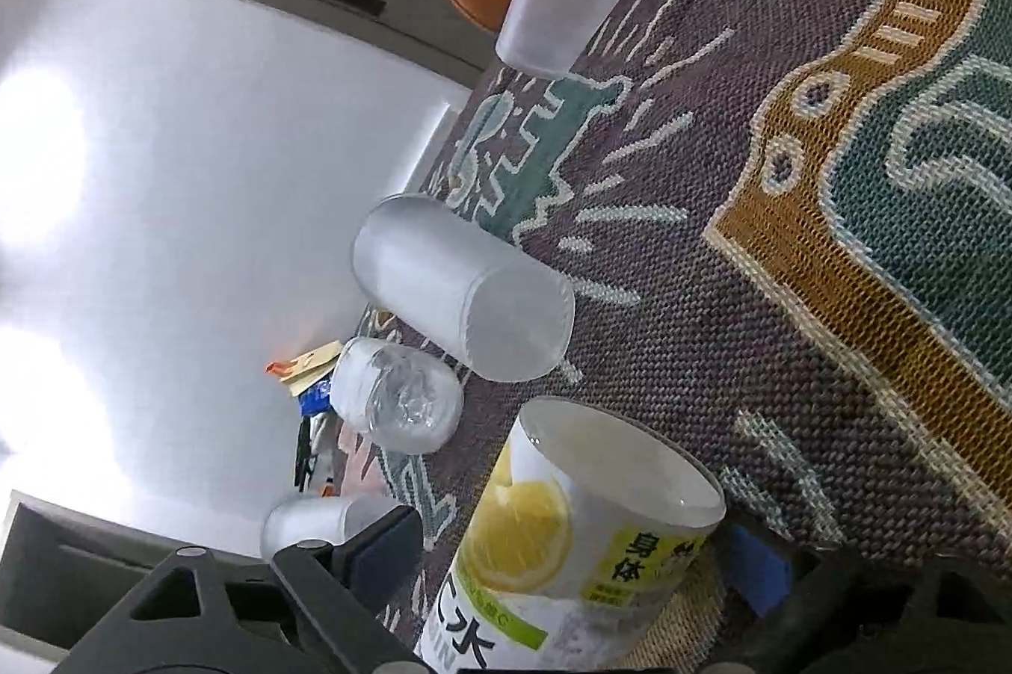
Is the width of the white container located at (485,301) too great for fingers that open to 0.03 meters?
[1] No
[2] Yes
2
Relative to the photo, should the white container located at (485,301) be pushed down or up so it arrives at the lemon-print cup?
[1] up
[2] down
2
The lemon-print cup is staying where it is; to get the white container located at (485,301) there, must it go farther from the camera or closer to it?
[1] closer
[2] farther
1
